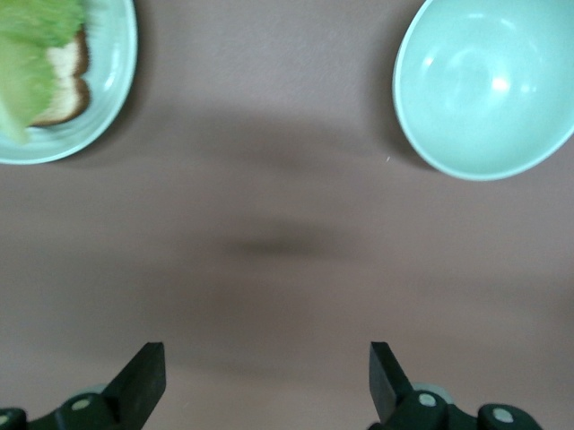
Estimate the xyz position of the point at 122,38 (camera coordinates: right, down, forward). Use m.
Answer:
(-0.122, -0.132, 0.251)

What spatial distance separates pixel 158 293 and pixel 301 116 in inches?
8.30

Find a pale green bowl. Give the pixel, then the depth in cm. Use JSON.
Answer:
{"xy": [484, 90], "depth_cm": 26.3}

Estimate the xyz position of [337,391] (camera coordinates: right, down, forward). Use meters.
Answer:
(0.051, 0.185, 0.372)

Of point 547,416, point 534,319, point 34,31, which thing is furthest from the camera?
point 547,416

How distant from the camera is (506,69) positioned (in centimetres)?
25.6

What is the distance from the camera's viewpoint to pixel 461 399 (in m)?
0.380

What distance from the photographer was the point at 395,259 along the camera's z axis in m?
0.322

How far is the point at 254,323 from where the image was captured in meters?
0.342

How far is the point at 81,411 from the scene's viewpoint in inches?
3.94

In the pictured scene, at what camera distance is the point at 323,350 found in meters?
0.354

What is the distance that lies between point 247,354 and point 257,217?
0.149m

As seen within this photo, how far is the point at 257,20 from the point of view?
25.6cm

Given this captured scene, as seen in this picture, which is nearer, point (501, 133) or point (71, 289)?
point (501, 133)

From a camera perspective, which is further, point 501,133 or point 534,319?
point 534,319

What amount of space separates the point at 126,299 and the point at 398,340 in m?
0.273

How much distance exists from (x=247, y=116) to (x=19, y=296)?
280mm

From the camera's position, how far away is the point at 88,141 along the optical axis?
25.8 centimetres
